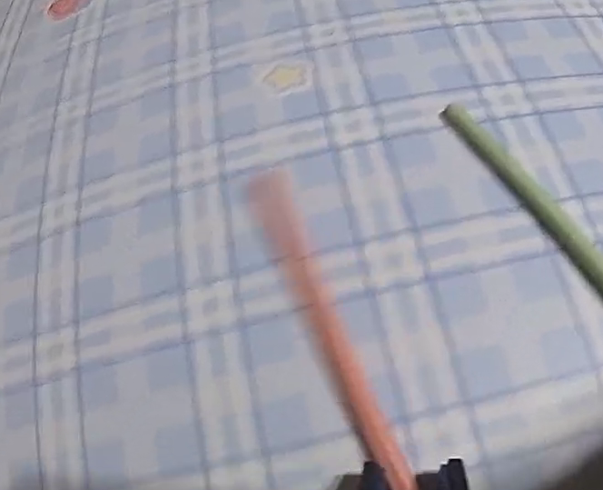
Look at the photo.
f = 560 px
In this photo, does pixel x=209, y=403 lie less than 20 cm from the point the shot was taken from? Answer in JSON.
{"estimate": true}
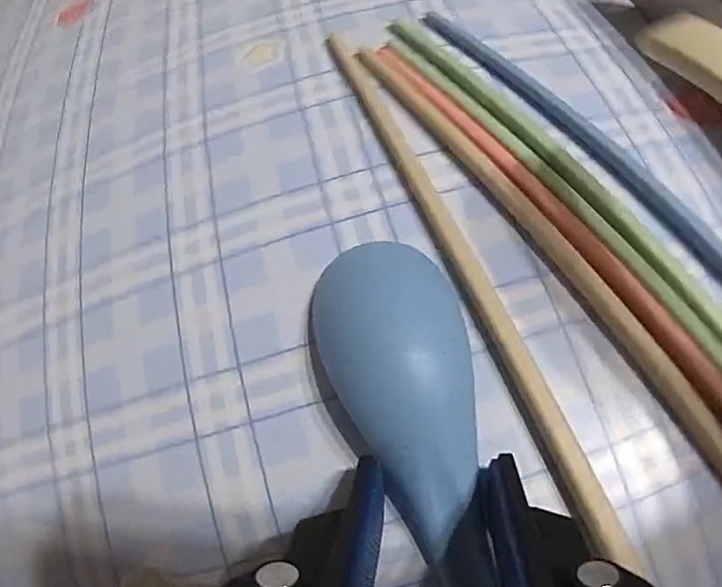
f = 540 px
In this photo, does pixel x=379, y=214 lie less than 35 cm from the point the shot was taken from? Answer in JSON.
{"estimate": true}
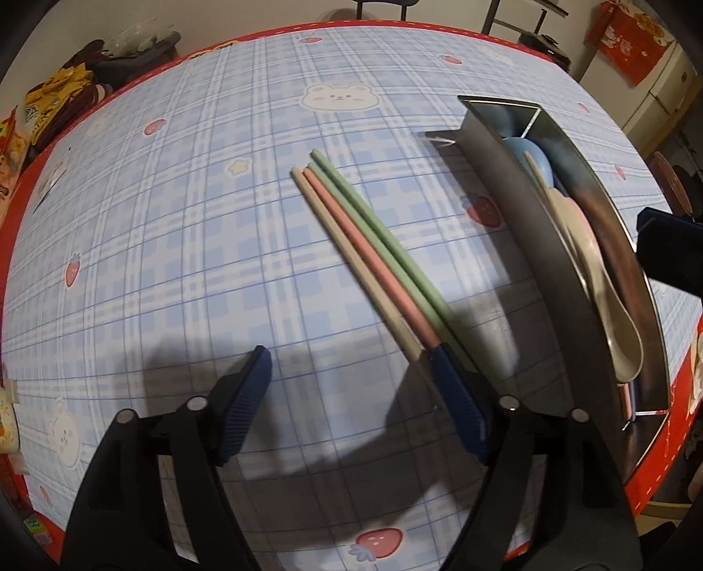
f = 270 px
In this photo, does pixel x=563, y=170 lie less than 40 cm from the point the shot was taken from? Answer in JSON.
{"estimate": true}
